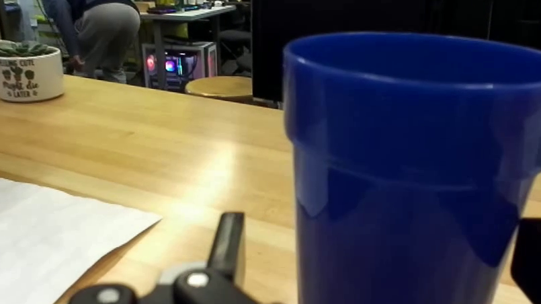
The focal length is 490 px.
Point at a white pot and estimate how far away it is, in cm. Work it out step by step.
Position in the image: (28, 77)
Edges: (25, 57), (32, 101)
Size in pixels = √((32 − 25)² + (101 − 57)²) = 45 px
Actual size ≈ 5.6 cm
Depth = focal length × actual size ÷ size in pixels = 490 × 5.6 ÷ 45 = 61.0 cm
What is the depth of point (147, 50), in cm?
463.4
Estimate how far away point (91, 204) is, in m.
0.377
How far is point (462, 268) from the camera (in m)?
0.135
